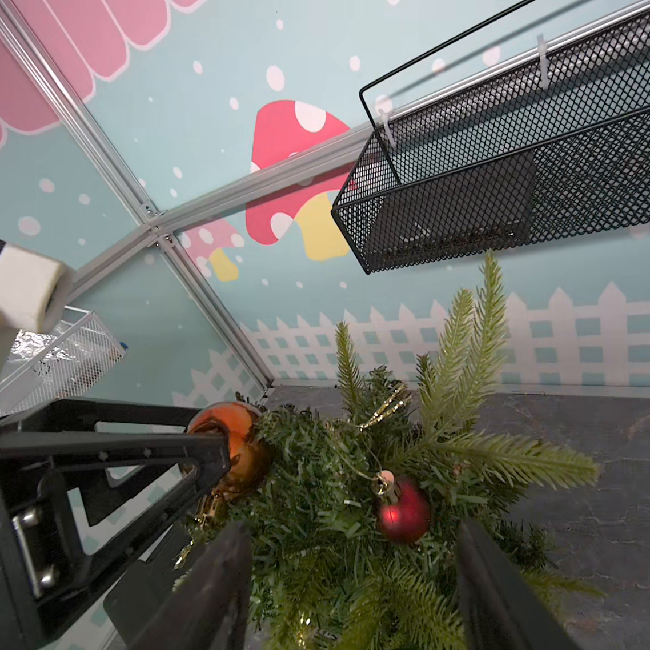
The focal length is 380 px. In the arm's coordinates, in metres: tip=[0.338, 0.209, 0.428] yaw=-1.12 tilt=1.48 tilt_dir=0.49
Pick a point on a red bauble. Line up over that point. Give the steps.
Red bauble: at (401, 517)
Spot straight below the gripper: below the image
Gap right in the image ~ -0.010 m
Gap up in the image ~ 0.054 m
Image right, in the arm's axes = (cos(yaw), sin(yaw)) = (cos(-1.12), sin(-1.12)) = (0.436, -0.900)
Image up, in the arm's axes = (-sin(yaw), cos(yaw)) = (0.900, 0.436)
Move = gap right * image right + gap up * image up = -0.010 * (0.436, -0.900) + 0.054 * (0.900, 0.436) = (0.044, 0.033) m
Target = tip + move = (0.338, 0.209) + (0.044, 0.033) = (0.382, 0.242) m
Distance to move = sqrt(0.044**2 + 0.033**2) = 0.055 m
Already lined up (within 0.02 m)? 0.055 >= 0.02, so no
